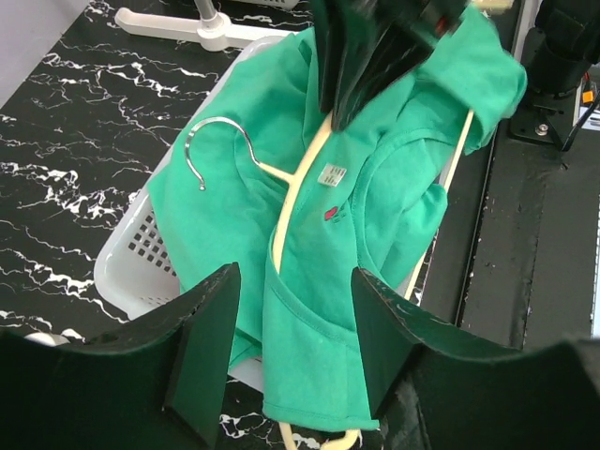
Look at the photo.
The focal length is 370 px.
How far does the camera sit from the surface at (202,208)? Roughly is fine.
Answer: Somewhere near 0.29 m.
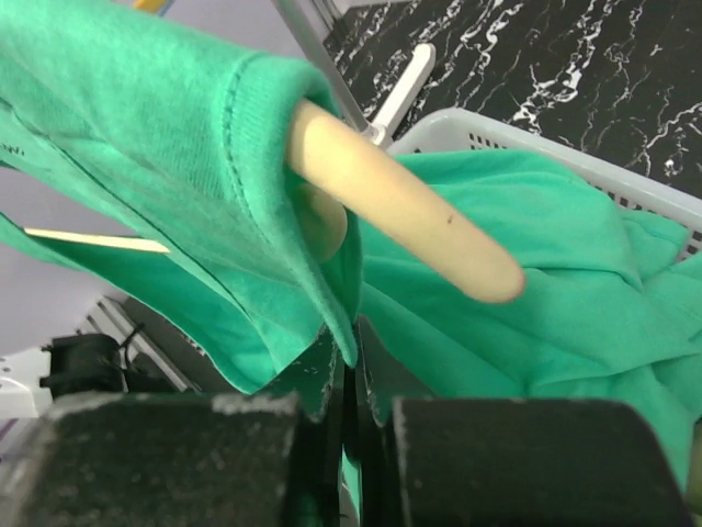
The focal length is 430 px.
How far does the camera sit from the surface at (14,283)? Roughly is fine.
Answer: Somewhere near 0.68 m.
